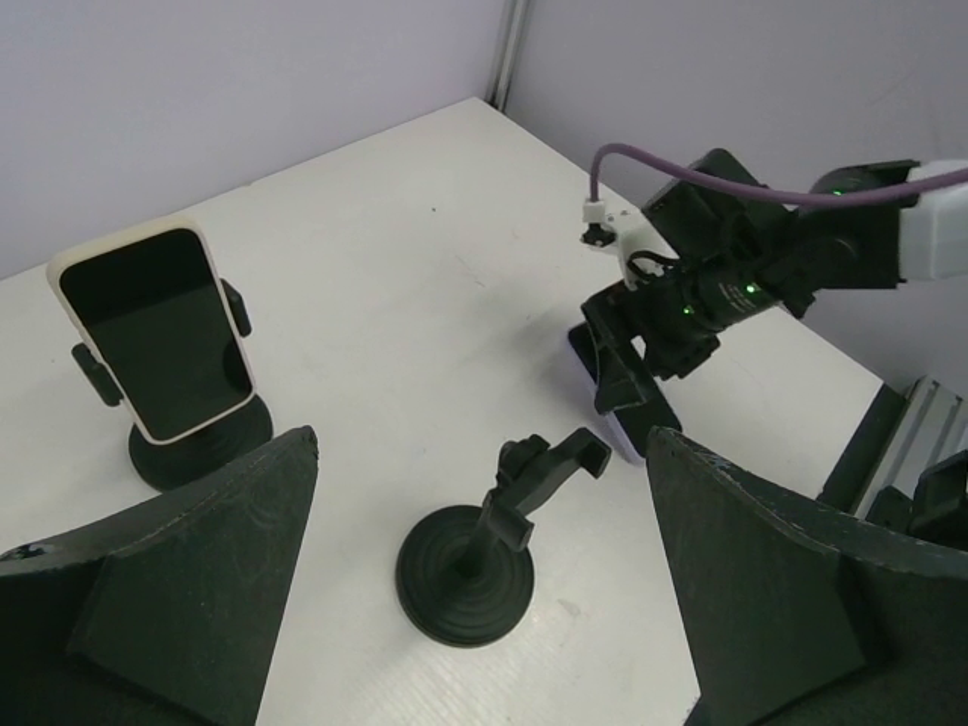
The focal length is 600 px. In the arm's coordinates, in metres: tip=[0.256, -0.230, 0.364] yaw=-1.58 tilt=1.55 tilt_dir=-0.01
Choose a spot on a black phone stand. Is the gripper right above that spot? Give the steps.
Black phone stand: pixel (170, 468)
Spot straight below the gripper: (393, 692)
Error right in the image ≈ -0.196 m
Error up in the image ≈ 0.150 m
Image right, in the arm's axes = (cos(yaw), sin(yaw)) = (cos(-1.58), sin(-1.58)) = (-0.009, -1.000)
Image up, in the arm's axes = (-sin(yaw), cos(yaw)) = (1.000, -0.009)
Move = error right × image right + error up × image up = -0.196 × (-0.009, -1.000) + 0.150 × (1.000, -0.009) = (0.152, 0.195) m
New position = tip + move = (0.256, -0.230) + (0.152, 0.195) = (0.408, -0.035) m
Distance to move = √(0.152² + 0.195²) = 0.247 m
Lined up (within 0.02 m)? 0.247 ≥ 0.02, so no
